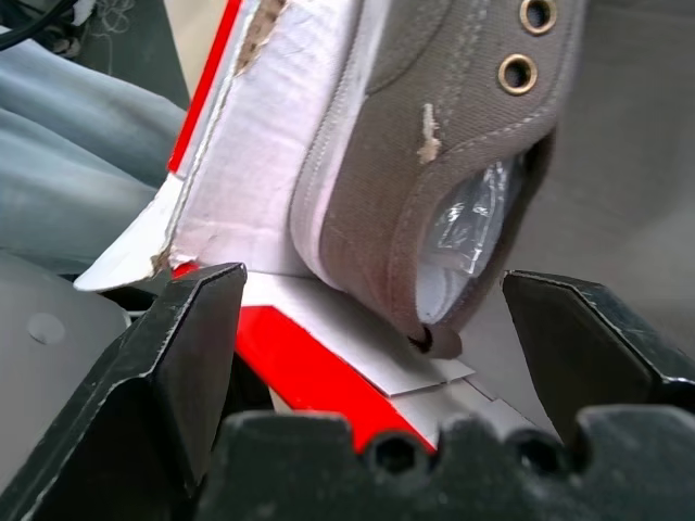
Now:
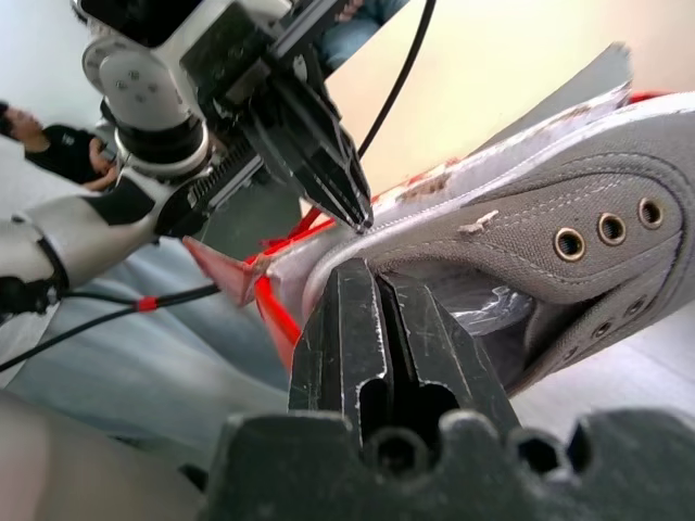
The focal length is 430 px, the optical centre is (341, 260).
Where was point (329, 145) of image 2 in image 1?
out of view
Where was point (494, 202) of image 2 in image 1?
moved
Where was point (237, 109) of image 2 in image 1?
out of view
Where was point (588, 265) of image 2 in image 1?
moved
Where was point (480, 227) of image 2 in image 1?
moved
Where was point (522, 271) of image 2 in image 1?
moved
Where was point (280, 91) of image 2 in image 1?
out of view
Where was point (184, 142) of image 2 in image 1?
out of view
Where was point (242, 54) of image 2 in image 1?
out of view
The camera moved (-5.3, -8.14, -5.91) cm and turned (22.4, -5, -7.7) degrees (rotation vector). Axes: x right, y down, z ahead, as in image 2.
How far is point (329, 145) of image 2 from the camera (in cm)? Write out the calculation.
Match in image 1: out of view, so can't triangulate
Estimated depth ≈ 13.0 cm
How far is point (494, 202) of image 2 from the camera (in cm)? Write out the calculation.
Match in image 1: it moved, so can't triangulate
Estimated depth ≈ 10.9 cm
